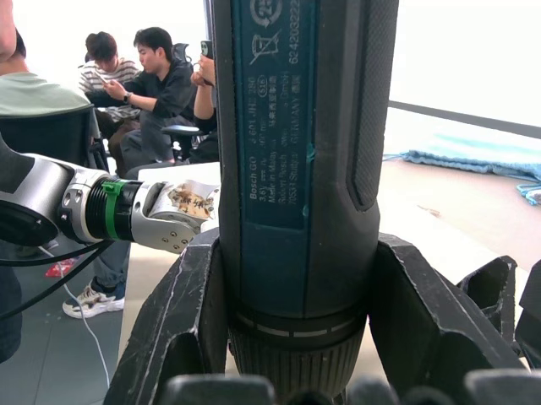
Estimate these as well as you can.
[request] Checking: how far is the point at [336, 335] from my camera right now?
[reply] 7.6 centimetres
[request] Checking: how far is the point at [232, 222] from my camera right now?
[reply] 7.0 centimetres
[request] Checking: how far is the point at [368, 205] from my camera right now?
[reply] 6.7 centimetres
[request] Checking: how far is the point at [268, 205] from my camera right now?
[reply] 6.5 centimetres
[request] Checking: how far is the point at [81, 228] from my camera right now?
[reply] 27.4 centimetres
[request] Checking: how far is the point at [314, 198] from my camera right now?
[reply] 6.3 centimetres
[request] How far does the point at [461, 147] lie from the point of view of this shot?
[reply] 68.9 centimetres
[request] Compute the norm of the vector from the point at [368, 205] to the point at [336, 335].
[reply] 3.2 centimetres
